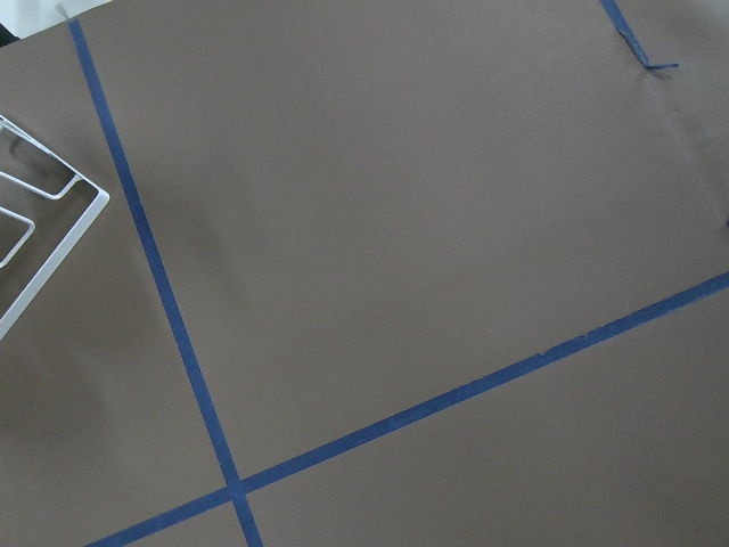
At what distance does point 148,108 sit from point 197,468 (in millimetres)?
275

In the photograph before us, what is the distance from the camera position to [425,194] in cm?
39.4

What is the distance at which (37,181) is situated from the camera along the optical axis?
1.338 feet

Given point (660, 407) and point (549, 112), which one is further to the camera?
point (549, 112)

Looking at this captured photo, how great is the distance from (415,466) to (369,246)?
157 millimetres

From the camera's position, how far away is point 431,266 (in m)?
0.39

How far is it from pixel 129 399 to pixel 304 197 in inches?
7.61

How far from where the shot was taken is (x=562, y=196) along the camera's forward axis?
388 mm

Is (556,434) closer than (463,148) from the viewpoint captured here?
Yes

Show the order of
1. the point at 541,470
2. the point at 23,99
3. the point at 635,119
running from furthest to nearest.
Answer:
the point at 23,99, the point at 635,119, the point at 541,470

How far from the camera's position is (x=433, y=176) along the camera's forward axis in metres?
0.40

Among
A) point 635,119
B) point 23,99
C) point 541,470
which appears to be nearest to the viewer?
point 541,470

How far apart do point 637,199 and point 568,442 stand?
18.1 centimetres

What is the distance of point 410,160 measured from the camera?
0.40 meters

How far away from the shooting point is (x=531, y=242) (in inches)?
15.11

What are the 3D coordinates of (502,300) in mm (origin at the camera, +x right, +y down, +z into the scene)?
(98, 17, 378)

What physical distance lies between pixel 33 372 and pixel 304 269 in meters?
0.21

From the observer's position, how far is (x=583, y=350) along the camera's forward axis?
0.37 metres

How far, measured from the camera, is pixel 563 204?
1.270 ft

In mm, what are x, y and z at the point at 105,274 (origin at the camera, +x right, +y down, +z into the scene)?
(-194, -2, 396)

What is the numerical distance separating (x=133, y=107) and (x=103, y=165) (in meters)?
0.05

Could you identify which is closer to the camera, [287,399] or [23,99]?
[287,399]

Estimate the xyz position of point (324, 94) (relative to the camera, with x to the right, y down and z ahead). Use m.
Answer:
(-0.032, -0.141, 0.410)
